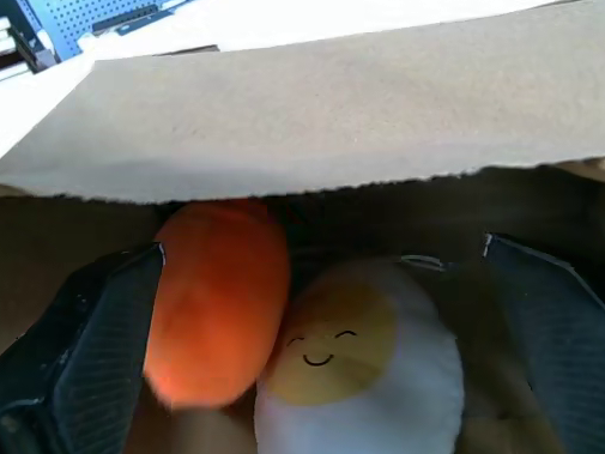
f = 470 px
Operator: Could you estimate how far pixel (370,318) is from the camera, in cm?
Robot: 15.2 cm
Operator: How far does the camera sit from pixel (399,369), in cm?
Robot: 13.9 cm
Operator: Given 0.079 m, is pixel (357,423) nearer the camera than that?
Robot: No
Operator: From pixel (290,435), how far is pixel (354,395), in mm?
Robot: 20 mm
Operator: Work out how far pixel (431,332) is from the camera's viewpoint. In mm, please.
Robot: 149 mm
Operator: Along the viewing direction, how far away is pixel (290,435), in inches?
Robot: 5.2 in
